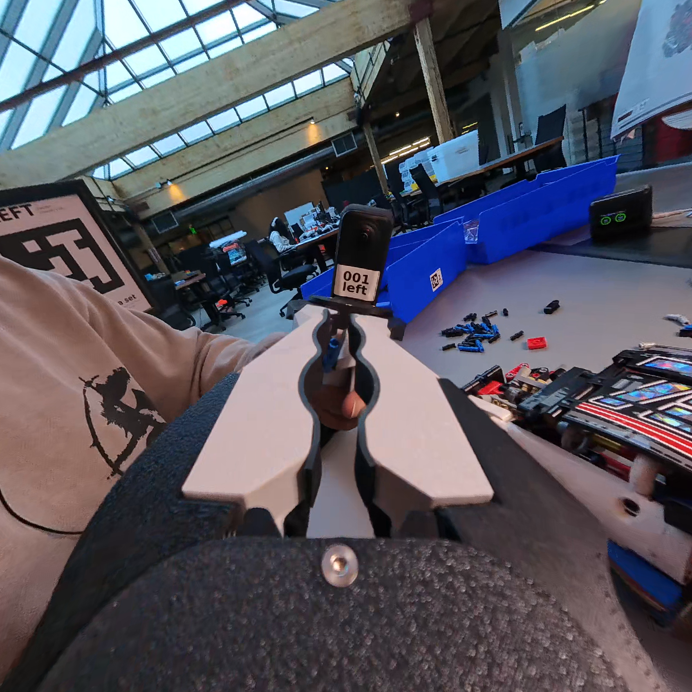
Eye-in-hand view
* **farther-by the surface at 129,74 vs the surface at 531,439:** 474 cm
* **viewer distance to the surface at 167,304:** 351 cm
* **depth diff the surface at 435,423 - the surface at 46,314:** -20 cm
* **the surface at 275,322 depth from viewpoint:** 388 cm
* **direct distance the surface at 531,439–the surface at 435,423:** 13 cm
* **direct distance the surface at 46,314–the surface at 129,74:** 704 cm
